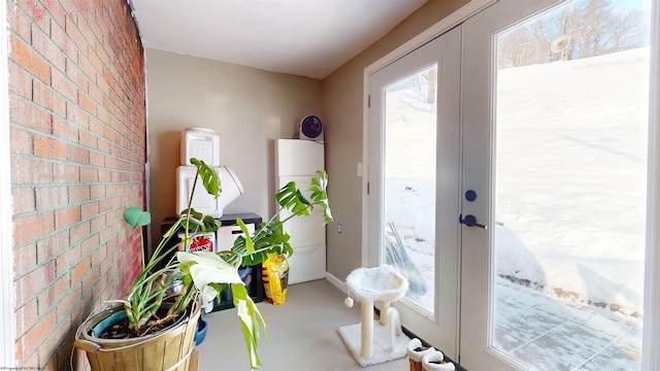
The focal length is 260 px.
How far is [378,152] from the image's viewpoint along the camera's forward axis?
7.19 ft

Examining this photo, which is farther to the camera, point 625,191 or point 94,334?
point 625,191

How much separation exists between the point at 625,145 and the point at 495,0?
91 cm

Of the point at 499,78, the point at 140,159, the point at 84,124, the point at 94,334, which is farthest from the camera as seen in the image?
the point at 140,159

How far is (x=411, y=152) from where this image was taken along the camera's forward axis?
1.89m

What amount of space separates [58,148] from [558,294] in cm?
192

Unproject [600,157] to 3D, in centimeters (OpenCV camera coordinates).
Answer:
(106, -11, 103)

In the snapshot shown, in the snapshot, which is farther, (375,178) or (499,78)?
(375,178)

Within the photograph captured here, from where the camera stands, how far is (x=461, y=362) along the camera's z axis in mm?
1529

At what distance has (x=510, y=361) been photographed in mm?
1298

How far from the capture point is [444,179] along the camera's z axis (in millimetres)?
1618

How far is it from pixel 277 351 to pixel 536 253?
1.62 meters

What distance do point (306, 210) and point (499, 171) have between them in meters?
1.02

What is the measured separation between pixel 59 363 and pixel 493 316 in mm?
1741

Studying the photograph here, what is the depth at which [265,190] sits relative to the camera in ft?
9.61

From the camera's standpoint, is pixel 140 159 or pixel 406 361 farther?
pixel 140 159

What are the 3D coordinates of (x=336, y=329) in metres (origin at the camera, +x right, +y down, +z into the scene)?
(0.05, 1.10, 2.00)

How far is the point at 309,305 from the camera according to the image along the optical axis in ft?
7.85

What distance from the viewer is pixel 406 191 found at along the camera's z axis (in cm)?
194

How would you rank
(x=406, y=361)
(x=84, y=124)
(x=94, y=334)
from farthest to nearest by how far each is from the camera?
1. (x=406, y=361)
2. (x=84, y=124)
3. (x=94, y=334)

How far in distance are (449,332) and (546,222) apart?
88cm

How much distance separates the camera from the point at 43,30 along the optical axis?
693mm

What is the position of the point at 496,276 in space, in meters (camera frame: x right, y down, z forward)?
(0.87, 0.48, 1.37)
